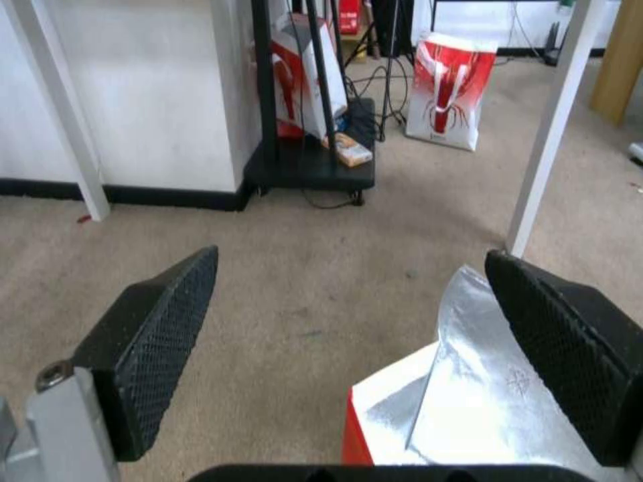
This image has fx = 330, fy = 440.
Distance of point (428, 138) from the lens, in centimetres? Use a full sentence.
Looking through the camera, point (428, 138) is about 134.0 cm away.
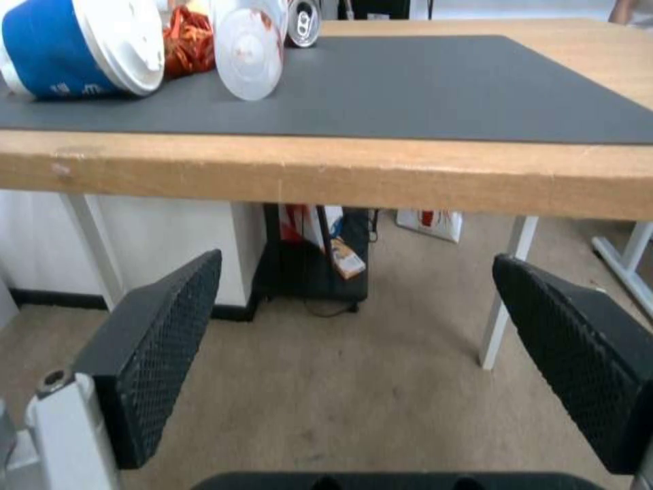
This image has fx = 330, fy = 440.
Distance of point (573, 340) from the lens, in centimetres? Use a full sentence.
Looking through the camera, point (573, 340) is about 8.4 cm away.
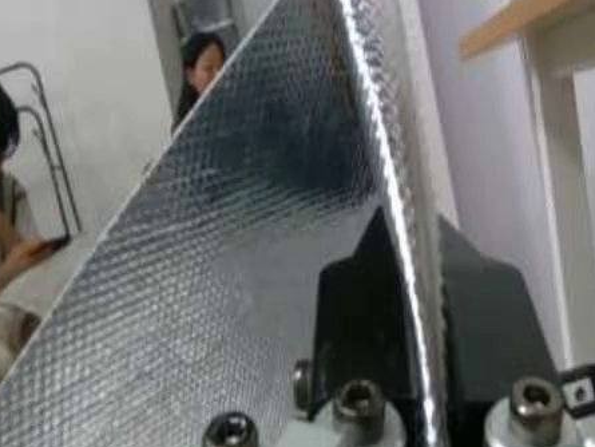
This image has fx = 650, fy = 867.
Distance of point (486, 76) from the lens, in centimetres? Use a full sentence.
Looking through the camera, point (486, 76) is about 120.0 cm away.
